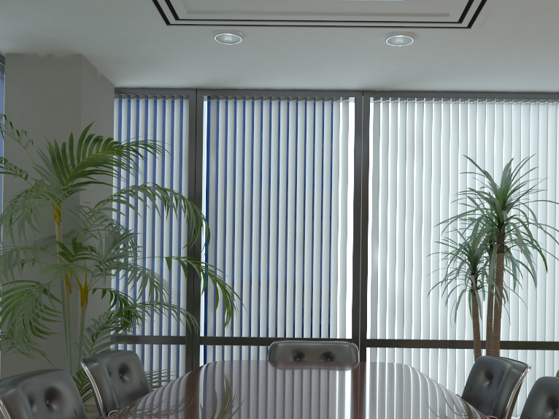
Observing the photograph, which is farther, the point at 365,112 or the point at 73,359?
the point at 365,112

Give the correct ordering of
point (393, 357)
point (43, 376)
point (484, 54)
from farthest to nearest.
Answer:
point (393, 357) > point (484, 54) > point (43, 376)

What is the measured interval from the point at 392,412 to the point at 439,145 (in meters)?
3.88

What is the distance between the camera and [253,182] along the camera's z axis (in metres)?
6.08

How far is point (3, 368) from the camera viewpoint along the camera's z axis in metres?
5.04

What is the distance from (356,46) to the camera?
4.93m

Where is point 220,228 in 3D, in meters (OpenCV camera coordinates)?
(-0.55, 0.18, 6.03)

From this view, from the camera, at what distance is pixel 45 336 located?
505cm

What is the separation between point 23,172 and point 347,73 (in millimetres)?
2736

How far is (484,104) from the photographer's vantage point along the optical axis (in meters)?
5.99

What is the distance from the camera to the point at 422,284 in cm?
587

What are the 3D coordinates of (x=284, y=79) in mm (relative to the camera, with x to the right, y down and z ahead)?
(47, -1116, 5740)

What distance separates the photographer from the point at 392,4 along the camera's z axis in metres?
4.20

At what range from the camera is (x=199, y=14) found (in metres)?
4.43

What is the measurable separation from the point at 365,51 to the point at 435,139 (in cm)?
137

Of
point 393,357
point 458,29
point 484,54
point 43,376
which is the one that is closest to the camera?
point 43,376

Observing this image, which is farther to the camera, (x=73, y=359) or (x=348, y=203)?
(x=348, y=203)

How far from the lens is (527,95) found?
5.88m

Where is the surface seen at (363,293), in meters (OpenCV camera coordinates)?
(0.76, 0.76, 5.76)

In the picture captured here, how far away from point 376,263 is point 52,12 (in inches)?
129

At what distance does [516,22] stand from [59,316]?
3775mm

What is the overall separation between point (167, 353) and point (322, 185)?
212 centimetres

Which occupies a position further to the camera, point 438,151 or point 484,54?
point 438,151
